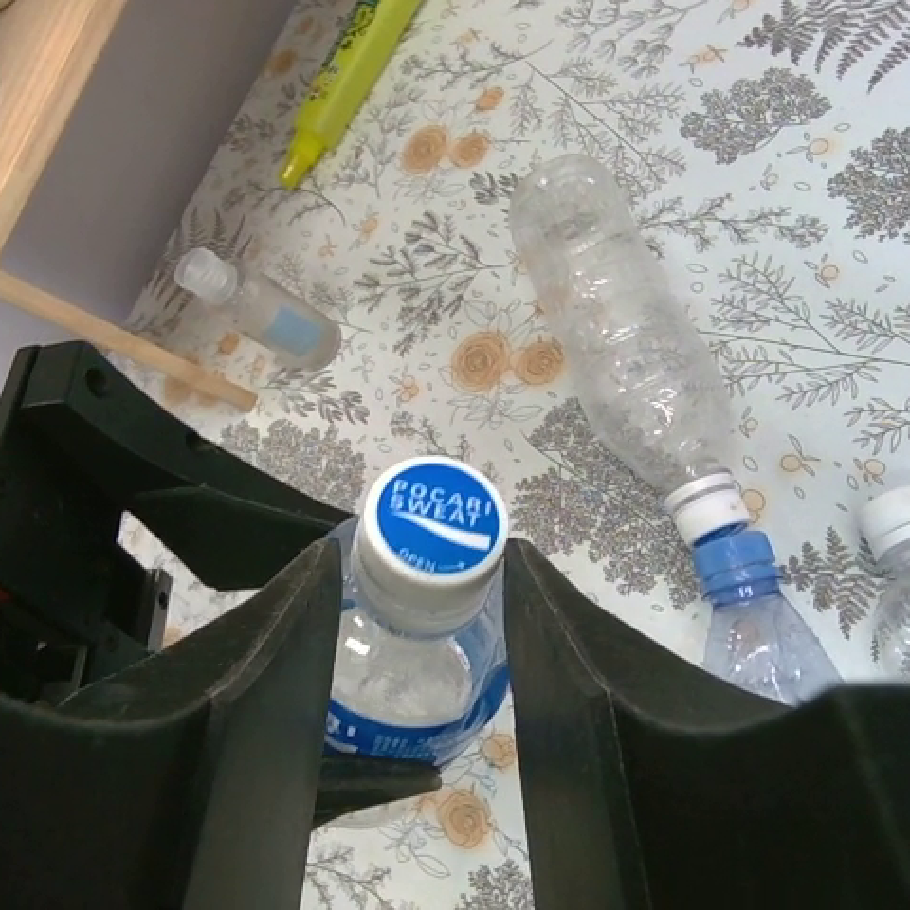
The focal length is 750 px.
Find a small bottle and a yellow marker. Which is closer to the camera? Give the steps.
Small bottle: pixel (302, 336), depth ≈ 49.0 cm
Yellow marker: pixel (364, 46), depth ≈ 55.5 cm
Comparison: 49.0 < 55.5
Closer: small bottle
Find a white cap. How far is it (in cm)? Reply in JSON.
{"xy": [433, 529], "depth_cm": 14.0}
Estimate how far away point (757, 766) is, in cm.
4.1
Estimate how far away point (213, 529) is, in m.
0.22
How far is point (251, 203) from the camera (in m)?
0.62
